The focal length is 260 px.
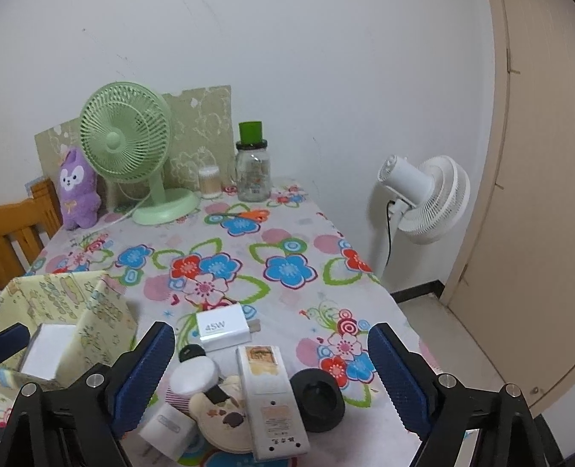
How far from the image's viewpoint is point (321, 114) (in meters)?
0.685

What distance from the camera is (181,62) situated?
0.515 metres

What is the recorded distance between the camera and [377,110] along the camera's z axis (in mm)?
715

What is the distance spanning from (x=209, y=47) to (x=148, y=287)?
0.575 metres

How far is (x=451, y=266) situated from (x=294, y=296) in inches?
48.25

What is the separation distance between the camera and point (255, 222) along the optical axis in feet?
1.732

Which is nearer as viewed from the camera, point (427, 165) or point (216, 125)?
point (216, 125)

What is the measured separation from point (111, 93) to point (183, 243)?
0.327 metres

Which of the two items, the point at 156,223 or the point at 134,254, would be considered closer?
the point at 134,254

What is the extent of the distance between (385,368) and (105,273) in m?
0.282

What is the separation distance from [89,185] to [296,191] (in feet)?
1.764

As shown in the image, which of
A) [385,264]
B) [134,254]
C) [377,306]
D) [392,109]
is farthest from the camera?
[385,264]

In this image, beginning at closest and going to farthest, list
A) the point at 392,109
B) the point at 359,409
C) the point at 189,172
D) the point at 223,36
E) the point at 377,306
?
the point at 359,409, the point at 377,306, the point at 223,36, the point at 189,172, the point at 392,109

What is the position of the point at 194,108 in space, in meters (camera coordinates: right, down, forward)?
(-0.231, -0.326, 0.588)

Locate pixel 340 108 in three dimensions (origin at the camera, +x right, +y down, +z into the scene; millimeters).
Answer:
(157, -363, 687)

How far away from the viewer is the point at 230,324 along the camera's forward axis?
274 mm

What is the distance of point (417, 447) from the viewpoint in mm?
162

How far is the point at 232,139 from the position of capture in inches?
25.98

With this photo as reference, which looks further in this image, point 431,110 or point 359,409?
point 431,110

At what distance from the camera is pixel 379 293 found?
1.153 ft

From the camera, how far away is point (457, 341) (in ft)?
3.370

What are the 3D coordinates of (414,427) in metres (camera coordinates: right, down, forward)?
(0.042, 0.059, 0.059)

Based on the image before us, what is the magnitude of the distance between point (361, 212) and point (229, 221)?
1.708 feet
